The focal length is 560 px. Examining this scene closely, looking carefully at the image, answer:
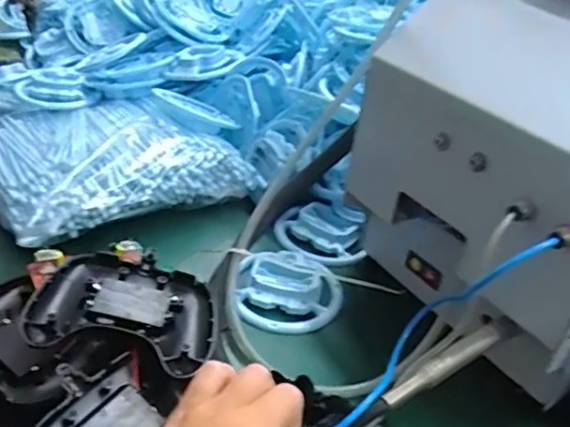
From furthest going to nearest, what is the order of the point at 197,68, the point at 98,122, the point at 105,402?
the point at 197,68, the point at 98,122, the point at 105,402

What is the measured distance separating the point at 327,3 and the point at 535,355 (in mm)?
606

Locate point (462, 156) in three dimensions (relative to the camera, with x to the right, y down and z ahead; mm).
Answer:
(119, -38, 376)

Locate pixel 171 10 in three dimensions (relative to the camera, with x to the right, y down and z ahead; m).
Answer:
(-0.164, -0.292, 0.807)

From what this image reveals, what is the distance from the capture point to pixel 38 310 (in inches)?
14.82

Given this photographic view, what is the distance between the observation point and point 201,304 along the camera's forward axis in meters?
0.429

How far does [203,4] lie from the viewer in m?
0.866

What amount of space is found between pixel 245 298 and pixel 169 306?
0.096 metres

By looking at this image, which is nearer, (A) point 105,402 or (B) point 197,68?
(A) point 105,402

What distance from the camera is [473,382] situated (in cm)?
48.6

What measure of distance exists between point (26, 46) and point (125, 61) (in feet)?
0.823

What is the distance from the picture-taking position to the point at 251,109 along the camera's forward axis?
0.648m

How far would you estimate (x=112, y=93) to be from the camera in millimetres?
716

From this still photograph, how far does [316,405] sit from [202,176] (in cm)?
27.0

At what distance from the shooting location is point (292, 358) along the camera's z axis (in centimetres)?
45.0

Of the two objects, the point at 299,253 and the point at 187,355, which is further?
the point at 299,253

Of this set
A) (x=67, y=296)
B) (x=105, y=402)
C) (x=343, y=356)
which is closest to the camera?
(x=105, y=402)

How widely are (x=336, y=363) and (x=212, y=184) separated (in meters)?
0.231

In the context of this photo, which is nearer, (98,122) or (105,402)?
(105,402)

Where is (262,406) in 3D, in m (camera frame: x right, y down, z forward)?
(-0.012, 0.102, 0.296)

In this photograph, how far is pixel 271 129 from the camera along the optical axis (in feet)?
2.083

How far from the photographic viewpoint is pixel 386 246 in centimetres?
54.2
